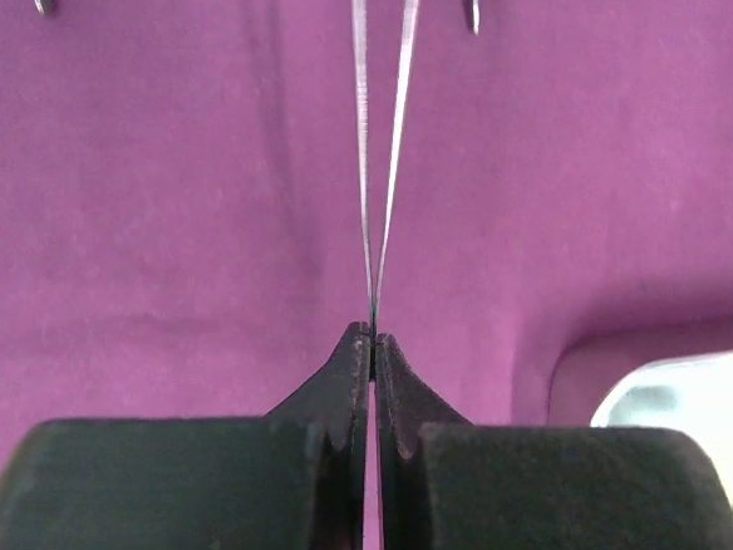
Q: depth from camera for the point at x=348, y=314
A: Approximately 0.202 m.
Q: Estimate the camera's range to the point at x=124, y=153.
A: Estimated at 0.175 m.
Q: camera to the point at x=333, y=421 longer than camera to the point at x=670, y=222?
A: No
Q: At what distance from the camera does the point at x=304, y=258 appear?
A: The point at x=304, y=258 sits about 0.194 m away.
